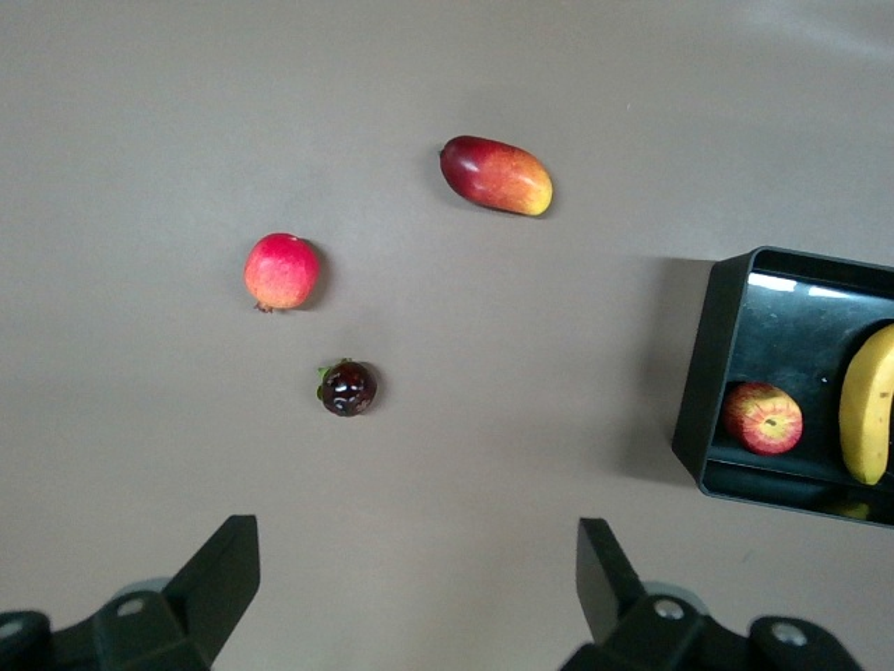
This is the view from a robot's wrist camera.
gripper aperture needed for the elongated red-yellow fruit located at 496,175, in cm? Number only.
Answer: 6.4
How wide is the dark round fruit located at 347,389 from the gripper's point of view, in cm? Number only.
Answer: 5.9
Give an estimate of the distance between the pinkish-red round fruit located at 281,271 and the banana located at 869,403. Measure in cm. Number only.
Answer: 62.1
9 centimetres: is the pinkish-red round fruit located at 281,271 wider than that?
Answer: Nope
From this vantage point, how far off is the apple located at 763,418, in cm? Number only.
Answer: 54.0
